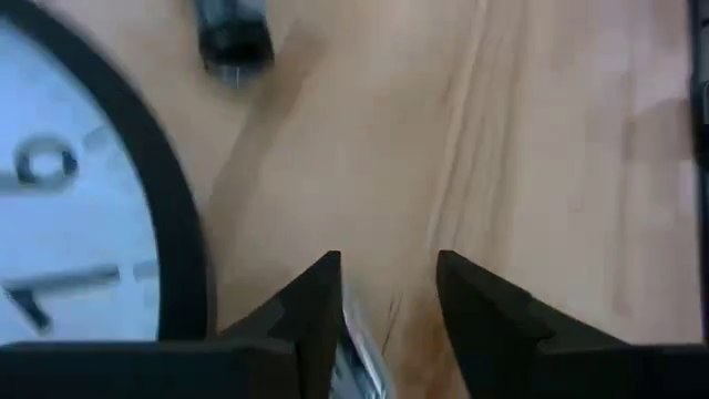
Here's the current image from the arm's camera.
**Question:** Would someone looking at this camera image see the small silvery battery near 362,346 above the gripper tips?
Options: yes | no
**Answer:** no

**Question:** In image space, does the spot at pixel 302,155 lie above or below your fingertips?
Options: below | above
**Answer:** above

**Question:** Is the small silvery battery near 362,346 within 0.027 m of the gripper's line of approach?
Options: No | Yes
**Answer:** No

